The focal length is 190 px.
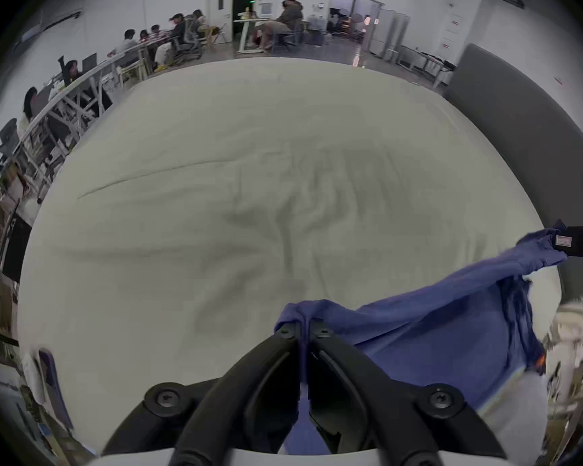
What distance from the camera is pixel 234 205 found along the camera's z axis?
0.884 feet

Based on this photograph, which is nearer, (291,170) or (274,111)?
(291,170)

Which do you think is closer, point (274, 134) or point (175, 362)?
point (175, 362)

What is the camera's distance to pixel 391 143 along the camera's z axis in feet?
1.24

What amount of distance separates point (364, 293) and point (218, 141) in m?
0.37

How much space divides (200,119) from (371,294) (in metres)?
0.51

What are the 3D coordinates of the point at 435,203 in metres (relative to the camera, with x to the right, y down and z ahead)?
(0.276, -0.058, 0.300)

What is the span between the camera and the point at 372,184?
0.31 meters

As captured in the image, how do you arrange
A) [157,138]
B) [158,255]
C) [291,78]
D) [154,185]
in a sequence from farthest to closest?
1. [291,78]
2. [157,138]
3. [154,185]
4. [158,255]

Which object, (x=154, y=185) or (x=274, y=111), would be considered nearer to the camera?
(x=154, y=185)

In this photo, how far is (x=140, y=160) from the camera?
1.034ft

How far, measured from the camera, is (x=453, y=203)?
0.31 metres

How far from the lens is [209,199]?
272mm

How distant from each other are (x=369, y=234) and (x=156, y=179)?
1.224 feet

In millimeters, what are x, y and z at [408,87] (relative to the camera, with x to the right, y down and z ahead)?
(639, -822, 732)

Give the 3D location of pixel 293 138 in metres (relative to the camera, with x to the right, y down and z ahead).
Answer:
(0.003, -0.186, 0.351)

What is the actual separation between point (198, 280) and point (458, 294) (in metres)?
0.38

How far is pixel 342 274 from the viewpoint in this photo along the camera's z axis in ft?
0.76

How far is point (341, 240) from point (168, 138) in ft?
1.40

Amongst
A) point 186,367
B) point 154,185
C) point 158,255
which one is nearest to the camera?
point 186,367

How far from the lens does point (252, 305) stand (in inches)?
8.19

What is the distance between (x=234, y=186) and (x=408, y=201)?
29.5cm

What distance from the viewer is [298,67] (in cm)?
65.4
